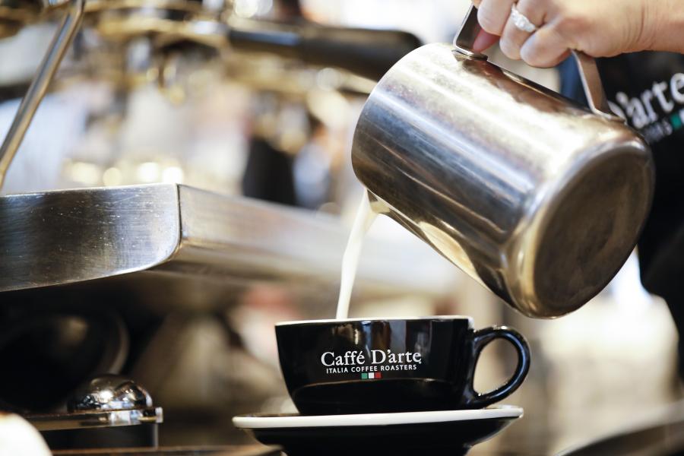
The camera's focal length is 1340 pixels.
> Please tell me how long the black coffee cup is. In cm, please. Digits only.
12.6
> how long is the white saucer at (372,419) actually, not in the image
In cm, please. Digits only.
13.8
